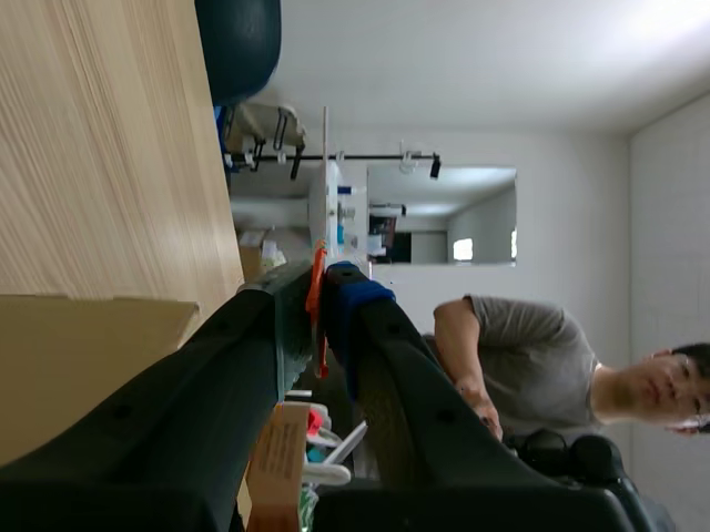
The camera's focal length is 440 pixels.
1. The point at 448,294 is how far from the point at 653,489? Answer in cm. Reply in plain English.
The point at 653,489 and the point at 448,294 sit about 149.4 cm from each other.
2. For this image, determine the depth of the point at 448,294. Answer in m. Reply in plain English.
The point at 448,294 has a depth from the camera of 2.564 m.
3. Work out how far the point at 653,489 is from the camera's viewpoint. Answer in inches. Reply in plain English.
The depth of the point at 653,489 is 89.9 in.
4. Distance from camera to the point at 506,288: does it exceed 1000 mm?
Yes
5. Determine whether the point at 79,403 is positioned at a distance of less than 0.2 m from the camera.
Yes
